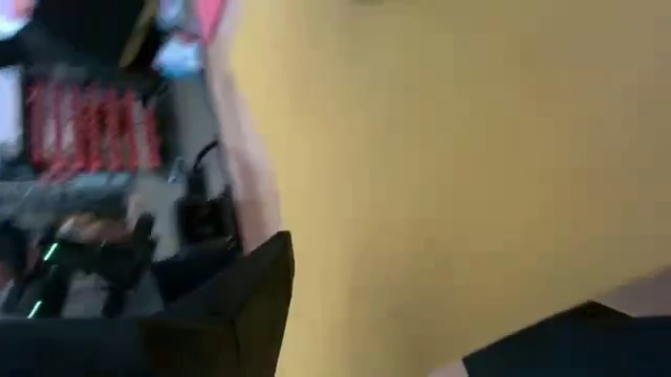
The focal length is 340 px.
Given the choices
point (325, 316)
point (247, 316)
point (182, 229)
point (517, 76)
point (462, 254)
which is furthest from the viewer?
point (182, 229)

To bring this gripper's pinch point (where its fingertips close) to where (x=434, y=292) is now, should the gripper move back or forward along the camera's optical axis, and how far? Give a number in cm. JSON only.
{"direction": "forward", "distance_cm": 3.2}

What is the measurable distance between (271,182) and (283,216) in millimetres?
30

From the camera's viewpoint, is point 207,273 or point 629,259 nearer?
point 629,259

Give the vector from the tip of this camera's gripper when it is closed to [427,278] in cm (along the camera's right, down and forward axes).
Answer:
(2.8, 1.9, 3.5)

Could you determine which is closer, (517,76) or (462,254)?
(462,254)

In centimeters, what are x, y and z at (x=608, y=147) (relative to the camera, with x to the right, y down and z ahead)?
(7.5, -1.2, 9.3)

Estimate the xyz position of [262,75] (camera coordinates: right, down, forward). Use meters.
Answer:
(-0.057, -0.087, 0.263)

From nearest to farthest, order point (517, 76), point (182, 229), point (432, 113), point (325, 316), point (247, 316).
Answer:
point (247, 316), point (517, 76), point (432, 113), point (325, 316), point (182, 229)

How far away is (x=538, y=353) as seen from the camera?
2.36 inches

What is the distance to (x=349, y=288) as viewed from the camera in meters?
0.19

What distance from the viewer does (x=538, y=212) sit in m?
0.11

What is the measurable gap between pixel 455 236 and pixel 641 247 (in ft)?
0.18

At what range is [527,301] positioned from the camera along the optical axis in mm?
64

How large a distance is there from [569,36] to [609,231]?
5.7 centimetres

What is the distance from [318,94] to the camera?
204mm

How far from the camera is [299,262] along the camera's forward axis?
229 mm

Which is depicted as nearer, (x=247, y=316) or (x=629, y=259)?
(x=247, y=316)

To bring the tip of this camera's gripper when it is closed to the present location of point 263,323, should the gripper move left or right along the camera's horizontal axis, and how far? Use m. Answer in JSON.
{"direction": "left", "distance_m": 0.026}

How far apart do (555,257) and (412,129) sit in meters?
0.07

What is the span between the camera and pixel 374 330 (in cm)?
17.2

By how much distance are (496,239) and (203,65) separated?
1.211ft

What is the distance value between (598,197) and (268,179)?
0.21 m

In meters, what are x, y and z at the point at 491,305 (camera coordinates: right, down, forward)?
(0.033, 0.025, 0.072)

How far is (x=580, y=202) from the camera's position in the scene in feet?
0.32

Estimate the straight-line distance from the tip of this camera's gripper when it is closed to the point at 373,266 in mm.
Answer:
65

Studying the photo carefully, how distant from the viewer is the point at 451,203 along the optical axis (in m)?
0.13
